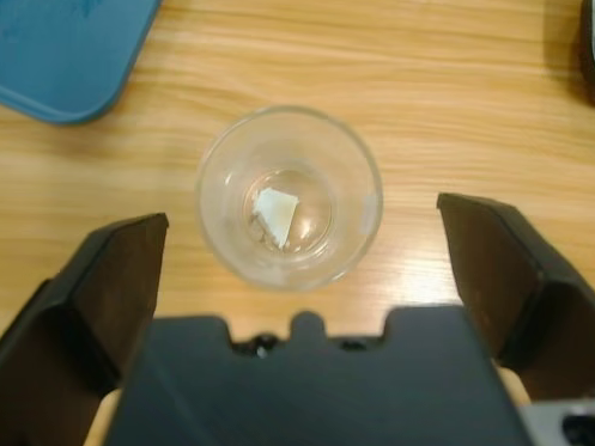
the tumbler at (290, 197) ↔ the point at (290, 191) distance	0.4 centimetres
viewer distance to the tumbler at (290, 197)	21.7 centimetres
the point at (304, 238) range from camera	21.7 centimetres
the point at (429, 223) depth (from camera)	22.2 centimetres
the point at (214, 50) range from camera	21.7 centimetres
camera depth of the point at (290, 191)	21.8 centimetres
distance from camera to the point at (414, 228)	22.1 centimetres
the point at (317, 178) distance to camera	21.4 centimetres
